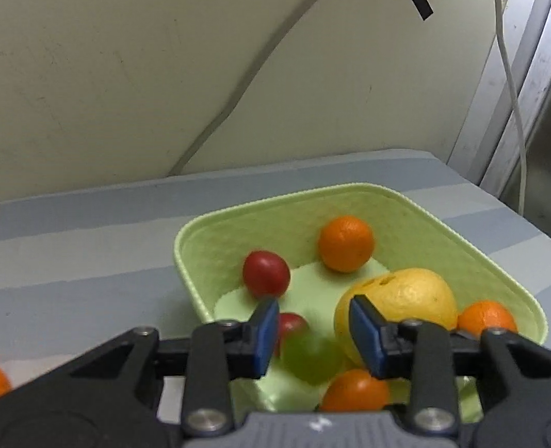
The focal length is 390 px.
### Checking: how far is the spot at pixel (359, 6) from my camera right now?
approx. 13.5 inches

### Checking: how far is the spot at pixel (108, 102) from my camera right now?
approx. 11.9 inches

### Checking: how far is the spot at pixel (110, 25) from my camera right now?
approx. 10.3 inches

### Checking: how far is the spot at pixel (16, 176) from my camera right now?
approx. 11.6 inches

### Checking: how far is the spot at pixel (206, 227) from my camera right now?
approx. 8.7 inches

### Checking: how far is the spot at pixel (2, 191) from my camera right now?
approx. 11.5 inches

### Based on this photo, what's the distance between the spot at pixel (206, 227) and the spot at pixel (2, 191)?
approx. 9.1 inches

